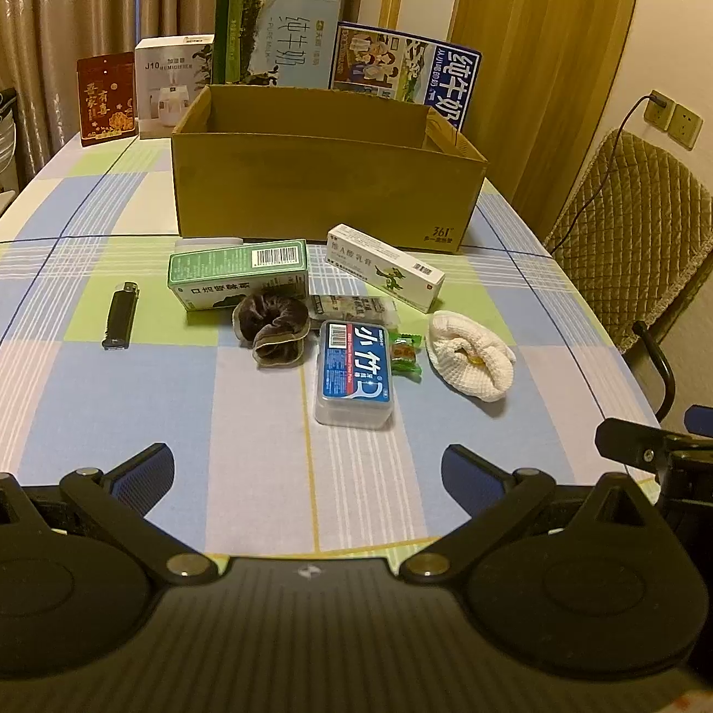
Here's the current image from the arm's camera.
For a robot that picked up the green box seen at 208,278, which way would it carry it to reach the white knitted cloth seen at 470,357, left or right in the frame?
Answer: right
Is the black lighter to the left or right of the white knitted cloth seen at 470,357 in the image?
Answer: left
Can you tell me if the white toothpaste box seen at 388,268 is right or left of the green box seen at 208,278 in this shot?
Answer: right
Considering only width, is the green box seen at 208,278 narrow enough to pass between fingers opened to 10 cm?
Answer: Yes
Would the white toothpaste box seen at 388,268 be too wide to fit between fingers spread 7.8 cm apart?
Answer: No
